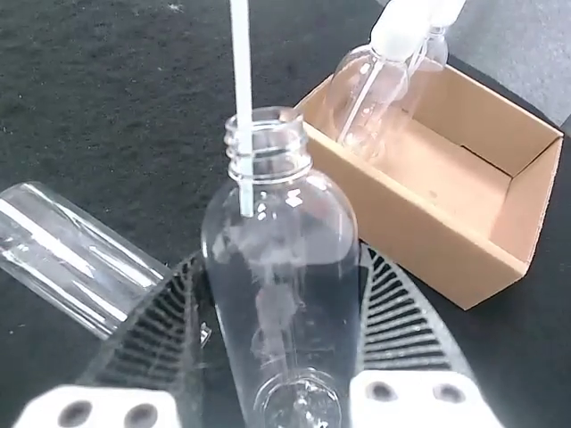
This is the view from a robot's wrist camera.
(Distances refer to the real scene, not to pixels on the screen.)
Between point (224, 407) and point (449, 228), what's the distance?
The actual distance between point (224, 407) and point (449, 228) is close to 5.8 in.
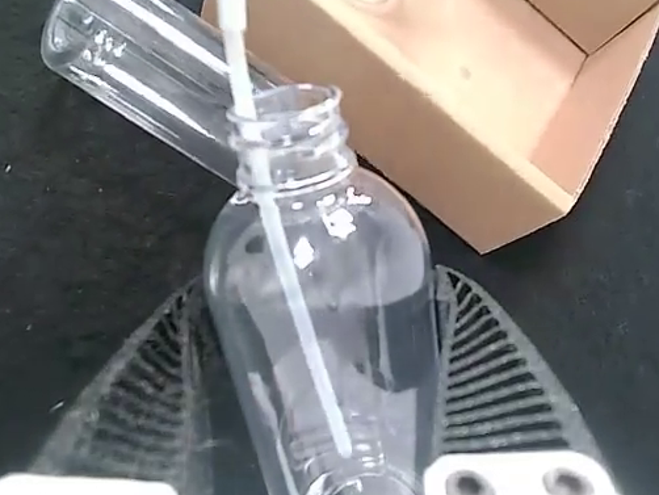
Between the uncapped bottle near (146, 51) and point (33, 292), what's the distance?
The actual distance between the uncapped bottle near (146, 51) and point (33, 292) is close to 3.4 in.
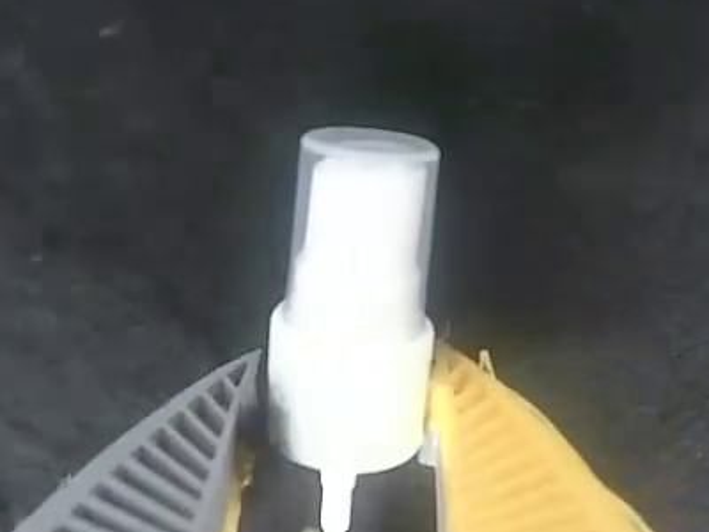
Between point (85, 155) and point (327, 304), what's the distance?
The actual distance between point (85, 155) and point (327, 304) is close to 1.7 in.
